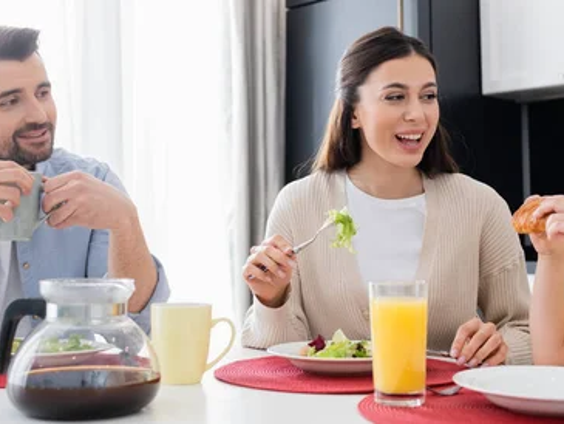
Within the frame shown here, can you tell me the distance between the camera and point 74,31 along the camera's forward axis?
307cm

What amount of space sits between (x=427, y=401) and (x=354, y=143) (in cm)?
107

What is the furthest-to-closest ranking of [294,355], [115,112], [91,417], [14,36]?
1. [115,112]
2. [14,36]
3. [294,355]
4. [91,417]

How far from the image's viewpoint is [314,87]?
3.60 meters

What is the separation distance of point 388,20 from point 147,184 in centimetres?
112

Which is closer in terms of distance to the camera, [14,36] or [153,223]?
[14,36]

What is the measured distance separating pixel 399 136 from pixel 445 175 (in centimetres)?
14

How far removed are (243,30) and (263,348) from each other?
7.15ft

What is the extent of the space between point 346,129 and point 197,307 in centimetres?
90

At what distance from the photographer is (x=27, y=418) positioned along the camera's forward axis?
0.98 meters

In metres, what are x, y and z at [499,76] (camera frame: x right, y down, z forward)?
(0.88, -0.55, 3.49)

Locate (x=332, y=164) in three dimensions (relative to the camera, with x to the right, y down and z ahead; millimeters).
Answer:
(117, -108, 1991)

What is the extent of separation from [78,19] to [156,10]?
0.37m

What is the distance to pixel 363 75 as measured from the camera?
1955 millimetres

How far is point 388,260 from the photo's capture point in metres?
1.84

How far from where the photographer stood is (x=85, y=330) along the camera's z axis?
0.99 meters

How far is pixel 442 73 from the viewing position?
3426mm

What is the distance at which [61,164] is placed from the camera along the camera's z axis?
1941 millimetres

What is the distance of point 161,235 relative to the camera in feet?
10.7

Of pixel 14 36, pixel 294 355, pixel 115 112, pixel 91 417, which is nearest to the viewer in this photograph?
pixel 91 417

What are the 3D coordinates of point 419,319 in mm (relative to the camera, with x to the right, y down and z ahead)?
(162, 127, 1021)

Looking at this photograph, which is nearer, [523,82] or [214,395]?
[214,395]

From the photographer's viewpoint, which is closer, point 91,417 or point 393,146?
point 91,417
